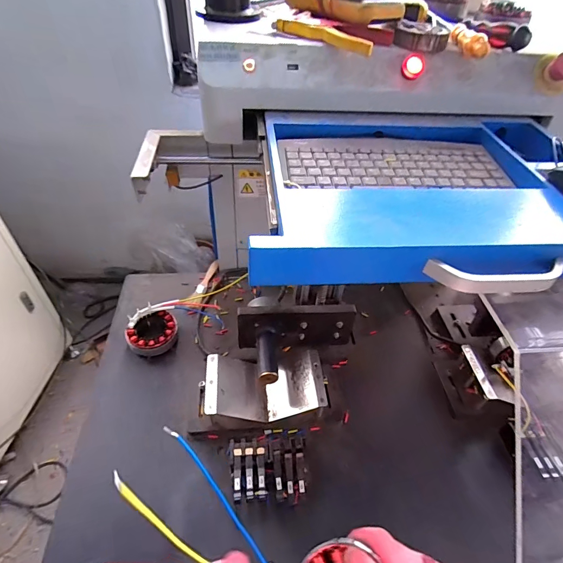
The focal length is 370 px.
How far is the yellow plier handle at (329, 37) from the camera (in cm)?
51.6
